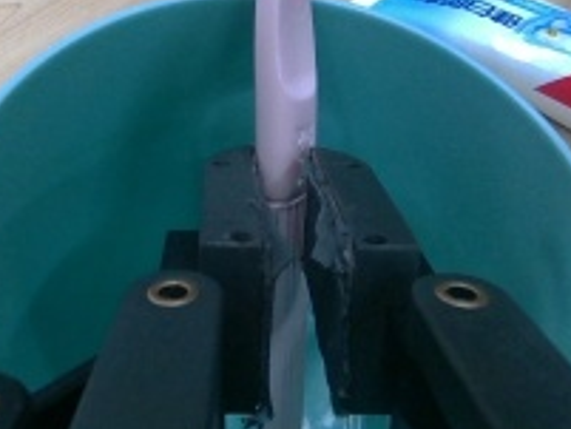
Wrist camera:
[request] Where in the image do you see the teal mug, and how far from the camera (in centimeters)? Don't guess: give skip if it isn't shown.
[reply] 109,169, 9.6 centimetres
